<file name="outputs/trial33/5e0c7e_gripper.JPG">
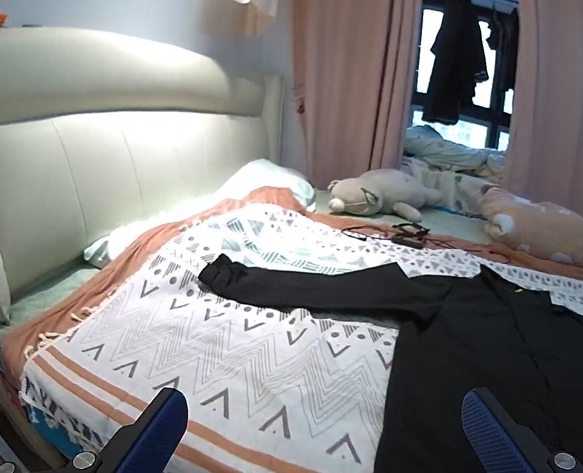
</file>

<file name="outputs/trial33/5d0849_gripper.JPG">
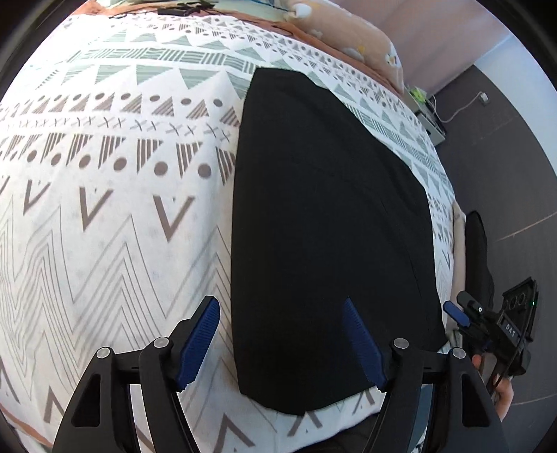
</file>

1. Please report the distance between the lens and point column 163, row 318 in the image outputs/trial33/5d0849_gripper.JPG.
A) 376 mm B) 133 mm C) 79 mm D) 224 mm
B) 133 mm
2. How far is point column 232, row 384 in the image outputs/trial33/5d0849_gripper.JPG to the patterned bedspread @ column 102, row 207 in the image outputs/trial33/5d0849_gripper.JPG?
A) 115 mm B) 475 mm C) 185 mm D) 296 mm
C) 185 mm
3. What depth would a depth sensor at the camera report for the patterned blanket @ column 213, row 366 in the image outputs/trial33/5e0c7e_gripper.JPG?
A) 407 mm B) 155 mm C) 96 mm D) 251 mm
A) 407 mm
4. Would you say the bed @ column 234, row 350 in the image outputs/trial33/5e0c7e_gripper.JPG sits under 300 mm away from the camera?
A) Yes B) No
B) No
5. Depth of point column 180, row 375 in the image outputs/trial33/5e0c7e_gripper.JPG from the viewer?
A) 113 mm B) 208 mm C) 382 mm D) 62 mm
C) 382 mm
